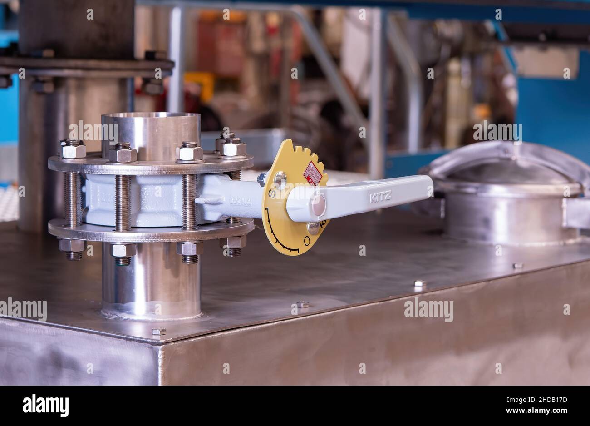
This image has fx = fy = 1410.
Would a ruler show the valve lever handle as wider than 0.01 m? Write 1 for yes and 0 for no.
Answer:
1
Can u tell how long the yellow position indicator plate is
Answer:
It's 0.1 m long.
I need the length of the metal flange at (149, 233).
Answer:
Roughly 0.2 m.
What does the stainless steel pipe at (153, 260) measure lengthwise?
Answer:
It comes to about 0.2 m.
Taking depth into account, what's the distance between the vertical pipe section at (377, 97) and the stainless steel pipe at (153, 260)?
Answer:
approx 2.4 m
